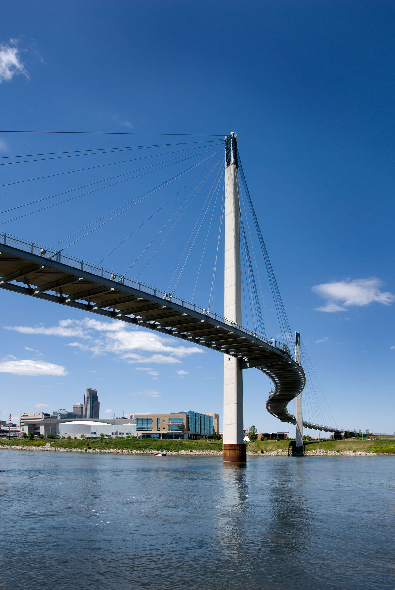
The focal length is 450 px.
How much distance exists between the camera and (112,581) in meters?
11.5

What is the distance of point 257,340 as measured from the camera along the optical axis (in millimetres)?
52719

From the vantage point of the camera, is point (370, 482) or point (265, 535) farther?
point (370, 482)

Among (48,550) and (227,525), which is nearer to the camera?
(48,550)

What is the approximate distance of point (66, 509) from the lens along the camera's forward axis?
912 inches

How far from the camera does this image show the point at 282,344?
60.9 m

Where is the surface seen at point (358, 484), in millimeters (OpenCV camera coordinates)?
(13188, 15581, 37062)

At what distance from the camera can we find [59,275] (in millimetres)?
34031

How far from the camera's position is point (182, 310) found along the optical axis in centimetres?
4231

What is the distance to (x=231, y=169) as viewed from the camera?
2429 inches

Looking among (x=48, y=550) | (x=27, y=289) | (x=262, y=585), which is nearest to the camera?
(x=262, y=585)

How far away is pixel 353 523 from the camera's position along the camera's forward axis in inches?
776

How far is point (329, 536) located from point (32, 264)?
24.8m

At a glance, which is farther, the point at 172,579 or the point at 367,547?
the point at 367,547

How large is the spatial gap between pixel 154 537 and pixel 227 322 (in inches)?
1546

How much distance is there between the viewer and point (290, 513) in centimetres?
2209

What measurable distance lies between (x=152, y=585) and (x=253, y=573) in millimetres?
2851

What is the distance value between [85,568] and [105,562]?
73 cm

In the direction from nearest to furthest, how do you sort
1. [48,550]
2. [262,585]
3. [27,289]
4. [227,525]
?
1. [262,585]
2. [48,550]
3. [227,525]
4. [27,289]

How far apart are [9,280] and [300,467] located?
4710 centimetres

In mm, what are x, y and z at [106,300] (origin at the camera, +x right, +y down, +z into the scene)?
(-8137, 516, 40438)

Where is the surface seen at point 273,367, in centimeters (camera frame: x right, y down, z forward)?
(1159, 1099, 6862)

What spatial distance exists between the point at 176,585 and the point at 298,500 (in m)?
18.0
